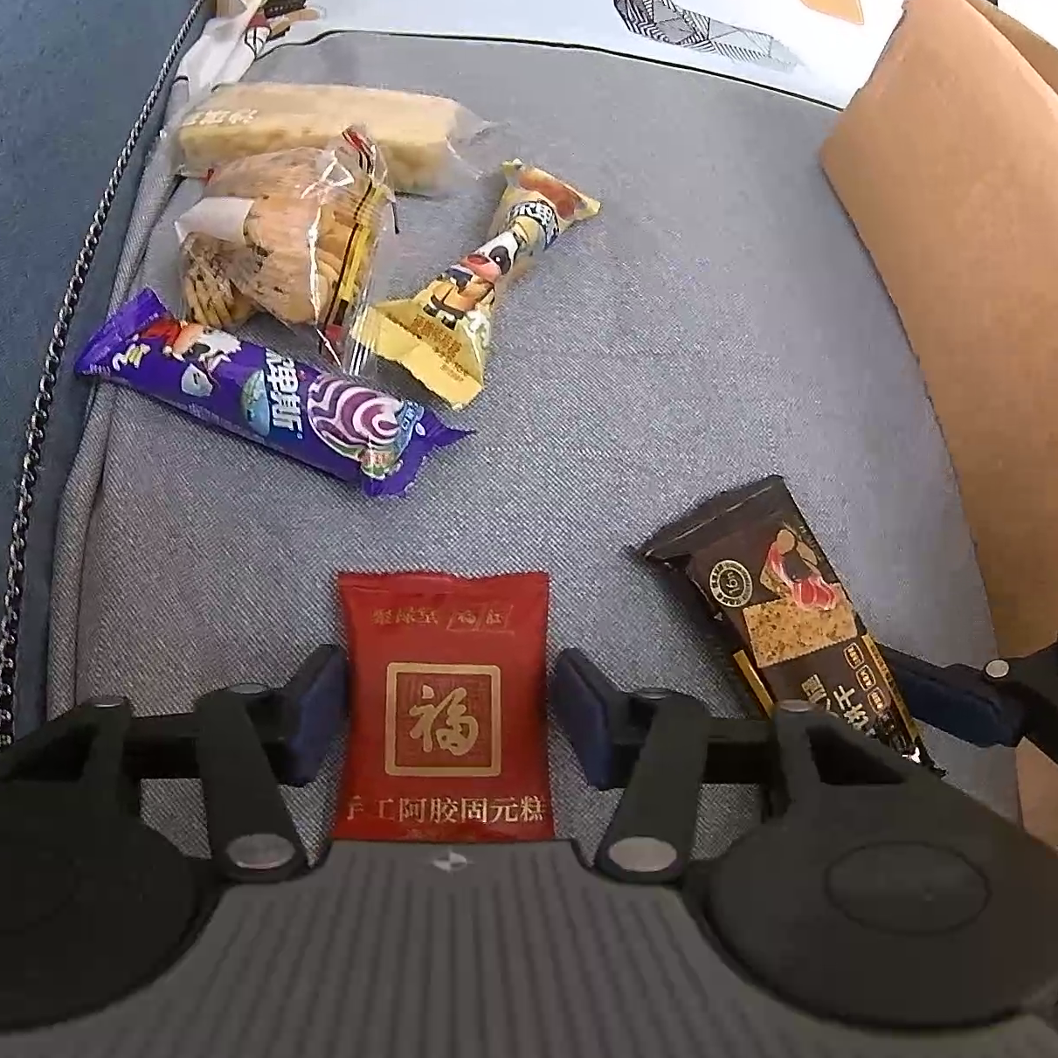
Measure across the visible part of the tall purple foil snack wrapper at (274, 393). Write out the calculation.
Actual size ~ 2.6 cm
Edge pixels: (255, 441), (290, 357)
Size in pixels = sqrt((290 - 255)**2 + (441 - 357)**2) = 91 px
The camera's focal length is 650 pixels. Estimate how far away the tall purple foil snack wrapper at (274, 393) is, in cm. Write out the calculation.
Distance from the camera = focal length * actual size / size in pixels = 650 * 2.6 / 91 = 18.6 cm
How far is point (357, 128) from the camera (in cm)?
17.9
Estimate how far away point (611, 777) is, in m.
0.099
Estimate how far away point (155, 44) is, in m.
0.209
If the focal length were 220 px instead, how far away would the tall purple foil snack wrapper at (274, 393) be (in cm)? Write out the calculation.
Distance from the camera = focal length * actual size / size in pixels = 220 * 2.6 / 91 = 6.3 cm
